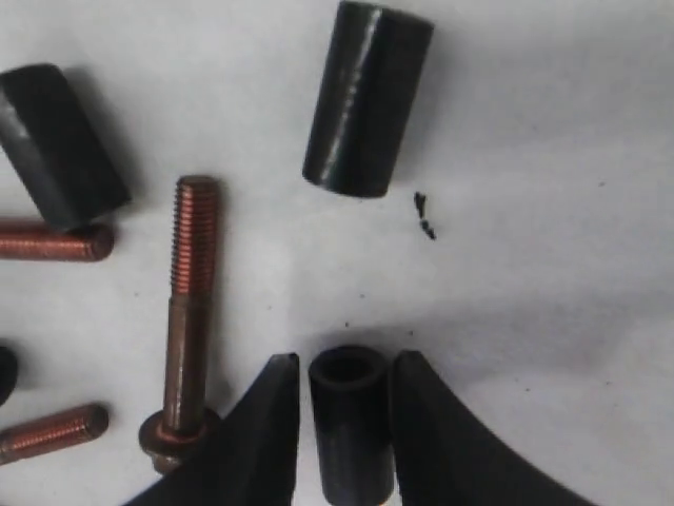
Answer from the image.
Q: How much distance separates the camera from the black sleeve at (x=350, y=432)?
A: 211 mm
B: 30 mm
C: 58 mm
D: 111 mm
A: D: 111 mm
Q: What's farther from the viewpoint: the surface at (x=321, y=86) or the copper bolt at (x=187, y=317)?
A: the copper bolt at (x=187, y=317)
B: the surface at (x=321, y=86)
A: A: the copper bolt at (x=187, y=317)
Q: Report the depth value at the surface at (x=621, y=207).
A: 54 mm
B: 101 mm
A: B: 101 mm
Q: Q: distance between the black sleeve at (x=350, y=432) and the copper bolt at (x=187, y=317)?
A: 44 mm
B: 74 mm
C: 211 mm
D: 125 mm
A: A: 44 mm
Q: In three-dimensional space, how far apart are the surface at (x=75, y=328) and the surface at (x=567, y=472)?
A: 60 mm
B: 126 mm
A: B: 126 mm
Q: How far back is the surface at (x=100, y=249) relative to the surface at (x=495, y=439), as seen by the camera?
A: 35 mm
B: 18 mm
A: A: 35 mm
